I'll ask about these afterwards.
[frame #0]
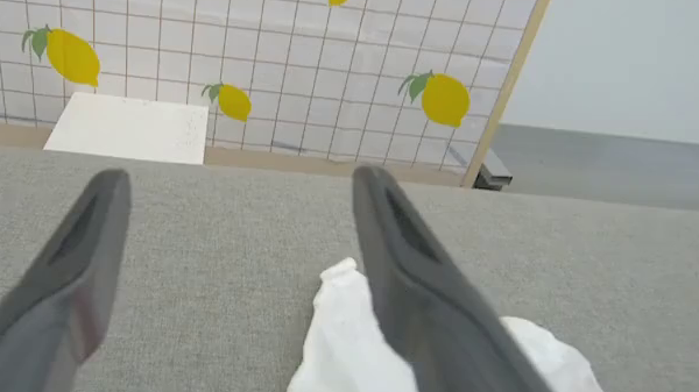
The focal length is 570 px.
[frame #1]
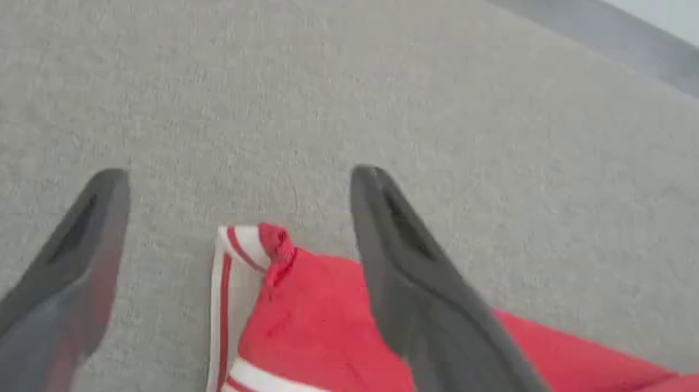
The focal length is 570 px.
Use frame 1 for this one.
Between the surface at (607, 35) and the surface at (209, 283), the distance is 1406 millimetres.
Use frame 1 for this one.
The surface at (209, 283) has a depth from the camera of 256 millimetres.
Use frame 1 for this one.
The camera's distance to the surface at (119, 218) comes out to 94 millimetres.
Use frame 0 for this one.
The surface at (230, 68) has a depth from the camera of 849 millimetres.
